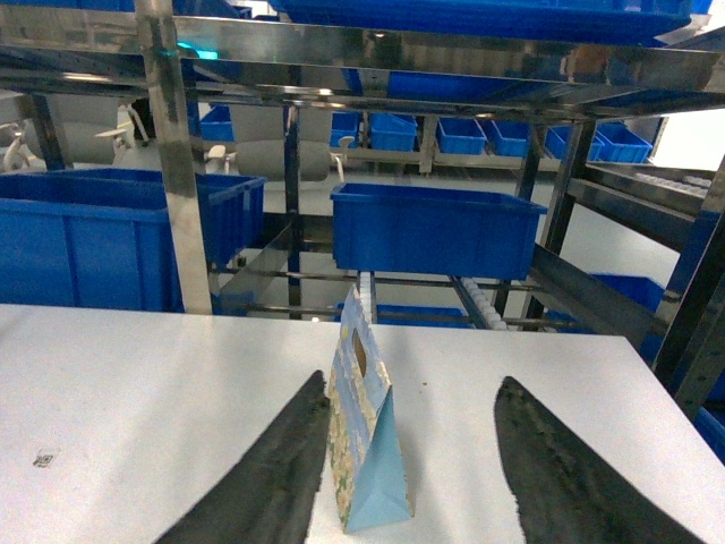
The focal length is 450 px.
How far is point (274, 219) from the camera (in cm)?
128.0
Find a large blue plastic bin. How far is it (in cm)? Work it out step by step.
Position in the image: (389, 227)
Endpoints: (334, 225), (534, 237)
Apparent size = sqrt((534 - 334)^2 + (237 - 225)^2) = 200 px
Real size: about 44.0 cm
Depth = focal length * real size / apparent size = 450 * 44.0 / 200 = 99.0 cm
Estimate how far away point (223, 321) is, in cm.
59.2
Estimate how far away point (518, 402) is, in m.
0.087
